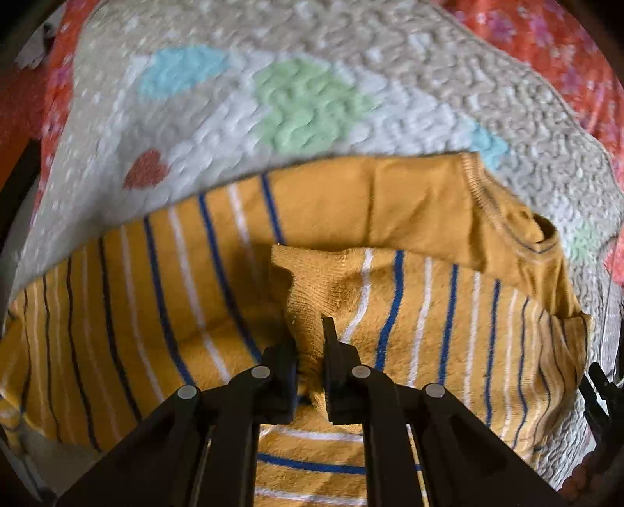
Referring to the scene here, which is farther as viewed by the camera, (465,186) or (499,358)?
(465,186)

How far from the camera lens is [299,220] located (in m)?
0.144

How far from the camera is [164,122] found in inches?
6.13

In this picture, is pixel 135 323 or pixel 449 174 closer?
pixel 135 323

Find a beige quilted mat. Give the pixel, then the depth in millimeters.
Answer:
(273, 59), 144 millimeters

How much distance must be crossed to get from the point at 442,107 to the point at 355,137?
0.088m

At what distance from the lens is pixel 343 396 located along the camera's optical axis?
0.071 metres

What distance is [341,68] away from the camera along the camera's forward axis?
14.5 cm

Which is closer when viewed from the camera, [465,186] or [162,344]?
[162,344]

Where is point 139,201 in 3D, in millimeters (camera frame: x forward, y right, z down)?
(145, -130, -46)

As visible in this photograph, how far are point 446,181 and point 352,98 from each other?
0.317ft

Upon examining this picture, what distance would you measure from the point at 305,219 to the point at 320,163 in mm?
40

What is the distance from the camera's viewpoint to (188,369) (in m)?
0.105

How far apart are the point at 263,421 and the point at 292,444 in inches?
1.97

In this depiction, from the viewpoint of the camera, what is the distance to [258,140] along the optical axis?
161 mm

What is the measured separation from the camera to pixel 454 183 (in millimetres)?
153

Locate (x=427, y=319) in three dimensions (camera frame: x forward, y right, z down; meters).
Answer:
(0.131, 0.072, 0.035)

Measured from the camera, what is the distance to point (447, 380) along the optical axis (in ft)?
0.399

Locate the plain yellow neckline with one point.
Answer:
(519, 230)
